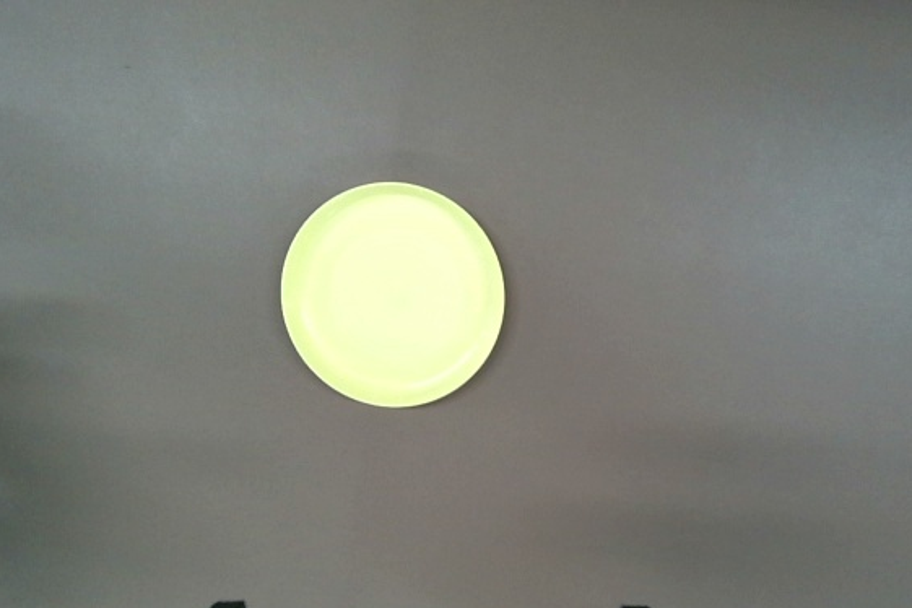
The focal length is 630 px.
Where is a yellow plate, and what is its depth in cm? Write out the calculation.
Position in the image: (395, 293)
Opposite edges: (393, 182), (393, 407)
Size in pixels = 407 - 182 = 225 px
Actual size ≈ 18.7 cm
Depth = focal length · actual size / size in pixels = 630 · 18.7 / 225 = 52.4 cm
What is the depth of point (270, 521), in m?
0.58
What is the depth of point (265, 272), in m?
0.54
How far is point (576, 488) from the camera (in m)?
0.57
